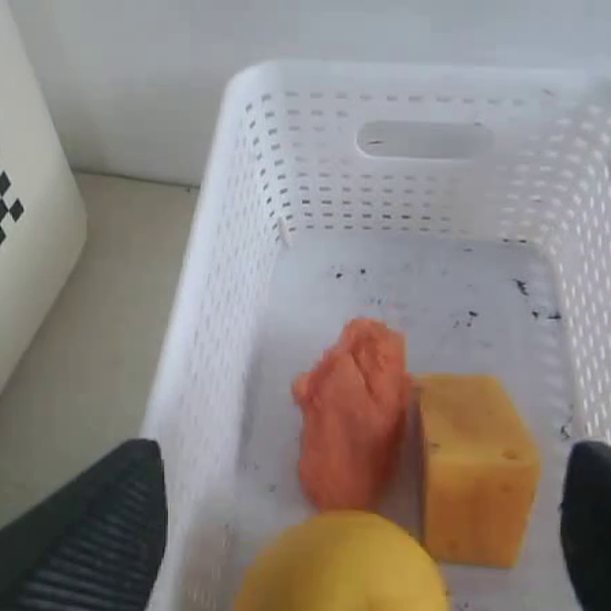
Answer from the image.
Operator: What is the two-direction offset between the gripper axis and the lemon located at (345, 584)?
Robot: Approximately 0.5 centimeters to the left and 5.2 centimeters down.
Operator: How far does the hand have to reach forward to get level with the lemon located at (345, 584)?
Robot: Around 3.4 centimeters forward.
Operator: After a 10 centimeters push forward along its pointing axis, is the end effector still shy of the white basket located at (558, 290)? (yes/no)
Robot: yes
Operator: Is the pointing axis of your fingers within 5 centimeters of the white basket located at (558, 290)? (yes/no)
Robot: no
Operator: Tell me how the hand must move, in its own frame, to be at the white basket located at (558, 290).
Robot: The hand-frame displacement from the fingertips to the white basket located at (558, 290) is 8.4 centimeters to the right, 2.3 centimeters down and 17.0 centimeters forward.
